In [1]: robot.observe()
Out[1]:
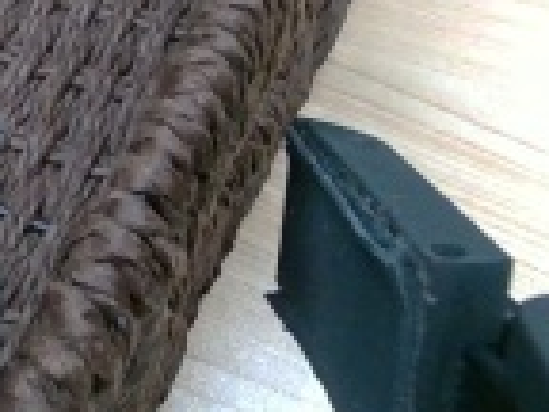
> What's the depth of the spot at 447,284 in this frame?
about 0.074 m
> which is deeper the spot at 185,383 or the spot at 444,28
the spot at 444,28
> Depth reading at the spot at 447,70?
about 0.245 m
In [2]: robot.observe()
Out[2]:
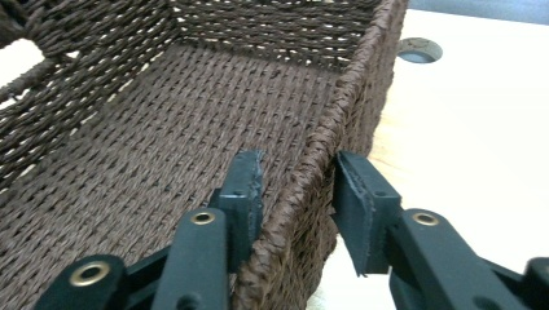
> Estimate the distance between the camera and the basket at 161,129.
about 0.253 m
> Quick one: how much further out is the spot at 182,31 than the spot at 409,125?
about 0.082 m
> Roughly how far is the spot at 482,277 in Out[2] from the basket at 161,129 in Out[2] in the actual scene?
about 0.250 m
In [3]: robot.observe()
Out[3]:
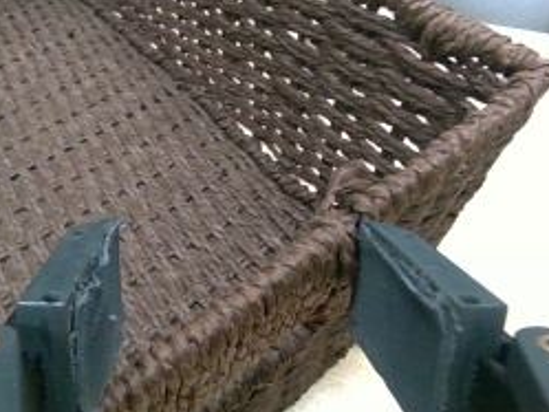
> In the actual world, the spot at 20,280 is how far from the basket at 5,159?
about 0.084 m
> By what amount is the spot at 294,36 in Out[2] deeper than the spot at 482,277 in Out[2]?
about 0.217 m
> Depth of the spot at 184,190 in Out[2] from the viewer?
about 0.212 m
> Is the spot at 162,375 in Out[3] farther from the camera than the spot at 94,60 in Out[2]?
no
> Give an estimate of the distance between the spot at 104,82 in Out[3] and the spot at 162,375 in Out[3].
about 0.267 m
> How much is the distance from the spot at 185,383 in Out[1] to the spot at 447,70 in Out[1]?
about 0.116 m
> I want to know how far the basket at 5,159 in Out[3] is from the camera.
about 0.257 m
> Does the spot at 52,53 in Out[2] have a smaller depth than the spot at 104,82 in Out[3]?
yes
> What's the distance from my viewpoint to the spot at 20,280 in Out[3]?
about 0.214 m
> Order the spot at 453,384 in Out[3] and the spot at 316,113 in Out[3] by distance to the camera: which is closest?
the spot at 453,384 in Out[3]
